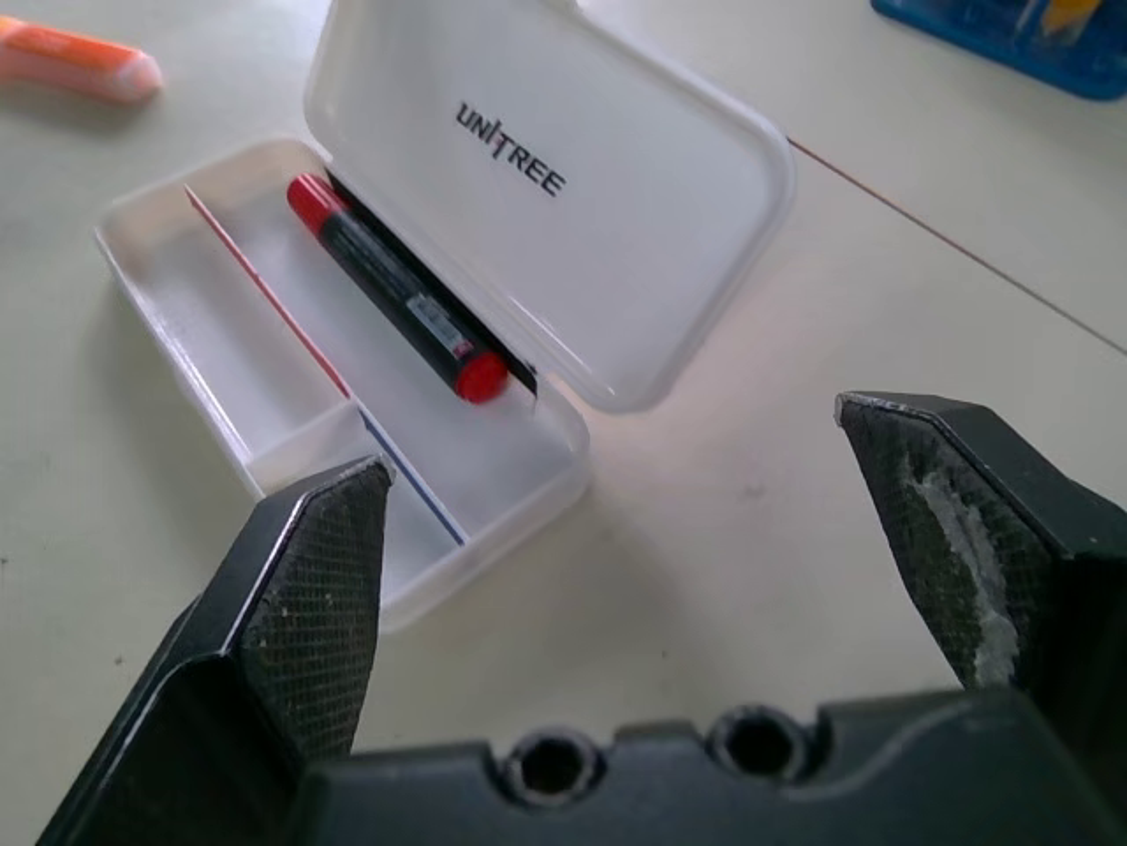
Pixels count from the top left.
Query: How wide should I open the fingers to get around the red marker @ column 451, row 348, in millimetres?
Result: Probably around 16 millimetres.
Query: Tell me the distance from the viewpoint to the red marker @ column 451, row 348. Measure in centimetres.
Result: That's 21.5 centimetres.
